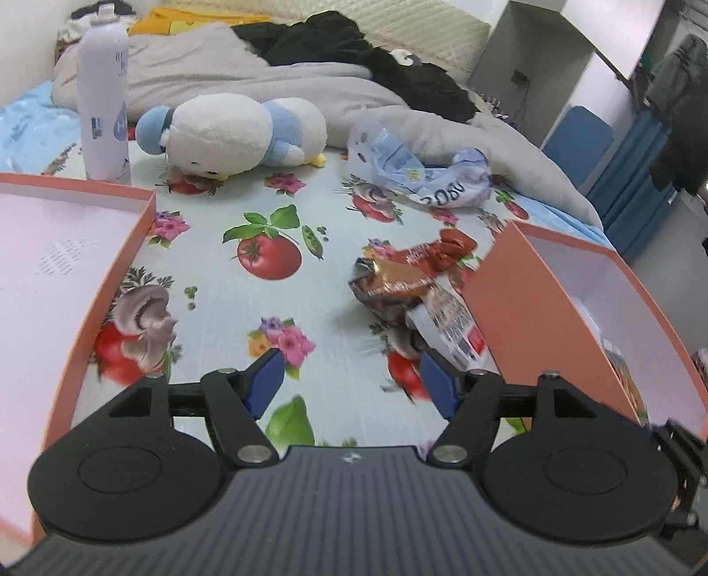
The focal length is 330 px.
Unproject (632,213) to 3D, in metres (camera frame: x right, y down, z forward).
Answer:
(1.894, -0.438, 1.620)

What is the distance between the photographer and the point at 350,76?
2.139 ft

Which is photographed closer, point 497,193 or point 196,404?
point 196,404

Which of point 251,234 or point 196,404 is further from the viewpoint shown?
point 251,234

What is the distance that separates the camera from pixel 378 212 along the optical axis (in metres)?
0.458

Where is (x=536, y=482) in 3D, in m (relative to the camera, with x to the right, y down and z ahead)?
(0.035, 0.039, 0.047)

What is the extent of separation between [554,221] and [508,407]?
799mm

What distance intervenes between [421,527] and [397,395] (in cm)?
23.9

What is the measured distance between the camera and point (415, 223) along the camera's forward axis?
472 millimetres

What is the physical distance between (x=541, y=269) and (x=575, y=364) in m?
0.098

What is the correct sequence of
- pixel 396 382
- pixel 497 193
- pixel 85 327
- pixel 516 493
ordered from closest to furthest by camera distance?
pixel 516 493 < pixel 85 327 < pixel 396 382 < pixel 497 193

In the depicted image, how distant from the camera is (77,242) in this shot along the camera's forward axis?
0.250 meters

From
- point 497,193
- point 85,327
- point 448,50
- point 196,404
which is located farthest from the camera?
point 448,50

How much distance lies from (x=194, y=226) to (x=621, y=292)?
2.080 ft

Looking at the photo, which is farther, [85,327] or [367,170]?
[367,170]

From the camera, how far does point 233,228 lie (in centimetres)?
34.5

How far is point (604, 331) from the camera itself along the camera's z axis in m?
0.449

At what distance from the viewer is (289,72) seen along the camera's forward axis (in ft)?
1.814

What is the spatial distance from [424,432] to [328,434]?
0.271ft

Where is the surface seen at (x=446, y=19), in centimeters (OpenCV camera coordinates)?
(51.7, -145.0, 137.9)

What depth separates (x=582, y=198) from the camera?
812mm

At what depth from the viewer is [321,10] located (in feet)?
4.184

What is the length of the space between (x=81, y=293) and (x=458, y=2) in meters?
2.145
